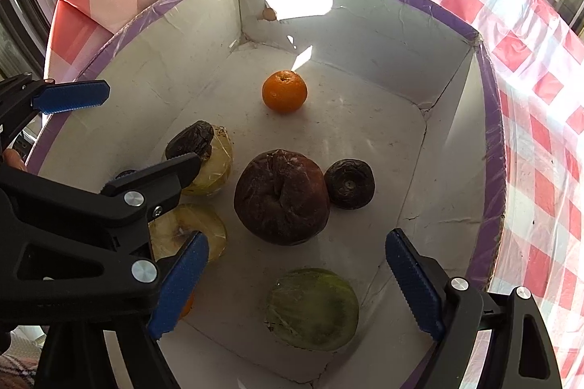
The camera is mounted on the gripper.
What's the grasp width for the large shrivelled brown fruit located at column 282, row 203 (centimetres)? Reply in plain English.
The large shrivelled brown fruit located at column 282, row 203 is roughly 6.3 cm across.
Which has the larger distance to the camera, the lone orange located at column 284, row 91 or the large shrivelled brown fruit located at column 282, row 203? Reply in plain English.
Comparing how far the lone orange located at column 284, row 91 and the large shrivelled brown fruit located at column 282, row 203 are from the camera, the farther is the lone orange.
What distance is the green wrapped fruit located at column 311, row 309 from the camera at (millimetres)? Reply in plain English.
In this image, the depth of the green wrapped fruit located at column 311, row 309 is roughly 138 mm.
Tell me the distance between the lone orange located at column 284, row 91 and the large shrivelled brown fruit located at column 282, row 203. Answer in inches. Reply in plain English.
Going straight from the lone orange located at column 284, row 91 to the large shrivelled brown fruit located at column 282, row 203 covers 4.4 in.
